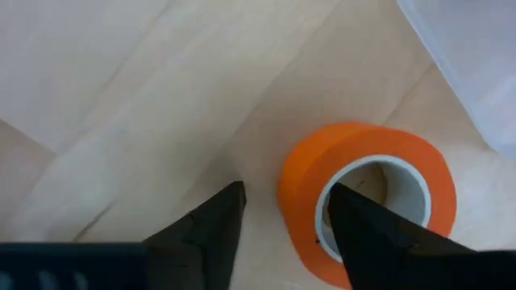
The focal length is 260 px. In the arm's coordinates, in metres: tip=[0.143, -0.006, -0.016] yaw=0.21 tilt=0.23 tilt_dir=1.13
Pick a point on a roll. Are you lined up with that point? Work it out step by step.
Roll: at (348, 146)
Spot straight below the gripper: (284, 192)
Error right in the picture ≈ 0.017 m
Error up in the picture ≈ 0.023 m
Picture right, in the arm's axes = (cos(yaw), sin(yaw)) = (cos(0.21), sin(0.21)) = (0.978, 0.208)
Picture up, in the arm's axes = (-sin(yaw), cos(yaw)) = (-0.208, 0.978)
Move = error right × picture right + error up × picture up = 0.017 × (0.978, 0.208) + 0.023 × (-0.208, 0.978) = (0.012, 0.026) m
Goal = tip + move = (0.143, -0.006) + (0.012, 0.026) = (0.155, 0.020) m
Length of the move = √(0.012² + 0.026²) = 0.029 m
Lined up (within 0.02 m)? 0.029 ≥ 0.02, so no
